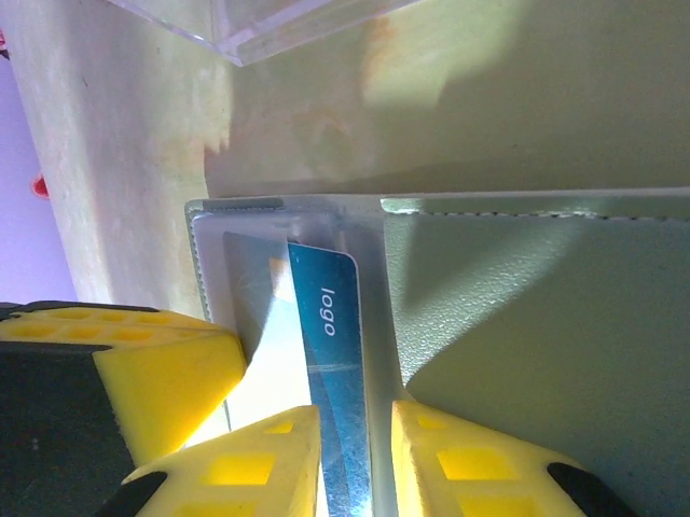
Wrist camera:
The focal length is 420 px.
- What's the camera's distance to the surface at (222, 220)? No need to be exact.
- Close to 5 in.
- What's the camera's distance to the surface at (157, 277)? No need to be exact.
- Close to 9 in.
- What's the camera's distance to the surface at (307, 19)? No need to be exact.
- Close to 4 in.
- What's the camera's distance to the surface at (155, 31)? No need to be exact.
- Close to 6 in.
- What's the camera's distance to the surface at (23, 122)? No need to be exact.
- Close to 21 in.
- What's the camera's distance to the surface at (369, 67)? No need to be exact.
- Close to 3 in.
